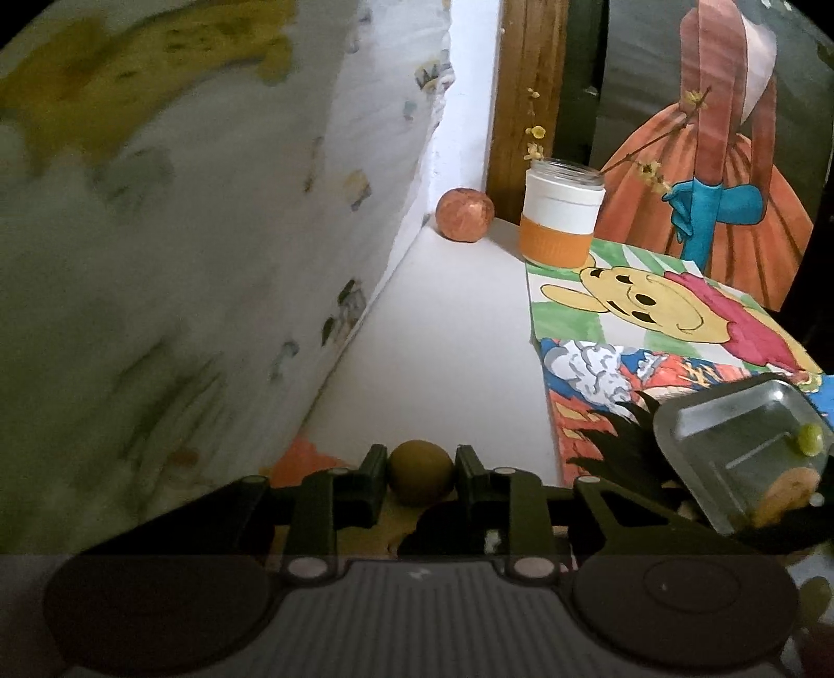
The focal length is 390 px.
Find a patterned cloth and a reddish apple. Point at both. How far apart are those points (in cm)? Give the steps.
Patterned cloth: at (209, 209), depth ≈ 5.8 cm
Reddish apple: at (465, 214), depth ≈ 38.5 cm
Gap across the image ≈ 15.3 cm
Depth gap = 38.5 - 5.8 = 32.7 cm
Distance = √(gap across the image² + depth gap²) = √(15.3² + 32.7²) = 36.1 cm
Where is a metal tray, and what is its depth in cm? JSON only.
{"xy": [740, 418], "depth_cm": 20.7}
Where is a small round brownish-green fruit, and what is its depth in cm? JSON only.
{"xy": [420, 472], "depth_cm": 14.0}
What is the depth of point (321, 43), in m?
0.072
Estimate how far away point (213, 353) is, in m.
0.074
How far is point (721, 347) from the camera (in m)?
0.279
